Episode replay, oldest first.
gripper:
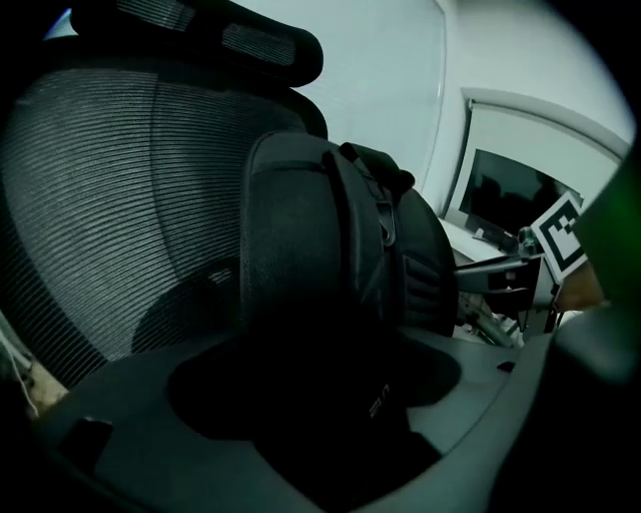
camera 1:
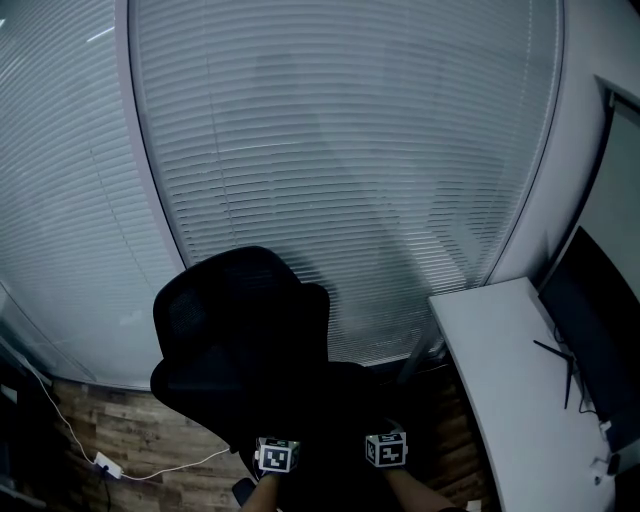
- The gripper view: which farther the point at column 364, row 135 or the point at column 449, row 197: the point at column 449, row 197
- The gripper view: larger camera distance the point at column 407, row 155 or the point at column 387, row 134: the point at column 407, row 155
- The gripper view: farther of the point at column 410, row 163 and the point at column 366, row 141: the point at column 410, row 163
